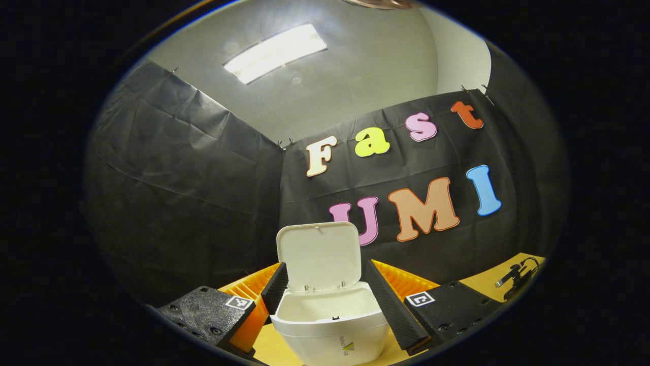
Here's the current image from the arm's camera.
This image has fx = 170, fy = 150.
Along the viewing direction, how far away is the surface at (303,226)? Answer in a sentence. The z-distance from the camera to the surface at (303,226) is 13.8in.
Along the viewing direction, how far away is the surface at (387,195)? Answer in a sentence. The z-distance from the camera to the surface at (387,195) is 30.6in.
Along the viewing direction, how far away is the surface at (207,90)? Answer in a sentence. The z-distance from the camera to the surface at (207,90) is 58.2in.
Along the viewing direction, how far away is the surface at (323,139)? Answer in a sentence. The z-distance from the camera to the surface at (323,139) is 45.9in.
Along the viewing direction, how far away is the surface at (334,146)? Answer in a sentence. The z-distance from the camera to the surface at (334,146) is 42.7in.
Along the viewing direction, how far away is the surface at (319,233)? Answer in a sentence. The z-distance from the camera to the surface at (319,233) is 13.6in.
